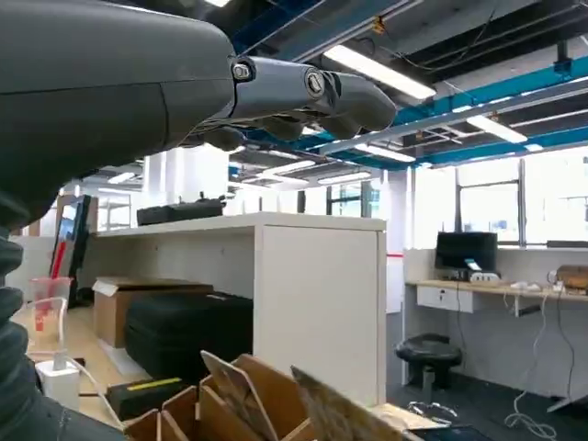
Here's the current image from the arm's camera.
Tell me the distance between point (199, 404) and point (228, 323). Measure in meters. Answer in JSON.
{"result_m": 0.358}
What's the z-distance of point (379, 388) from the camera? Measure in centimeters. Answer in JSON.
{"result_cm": 51.1}
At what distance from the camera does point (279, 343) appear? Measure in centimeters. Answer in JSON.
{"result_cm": 43.2}
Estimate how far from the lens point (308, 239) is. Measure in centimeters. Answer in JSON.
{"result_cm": 45.5}
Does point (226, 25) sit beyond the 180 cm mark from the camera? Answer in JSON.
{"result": true}
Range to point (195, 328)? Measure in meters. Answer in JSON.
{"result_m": 0.566}
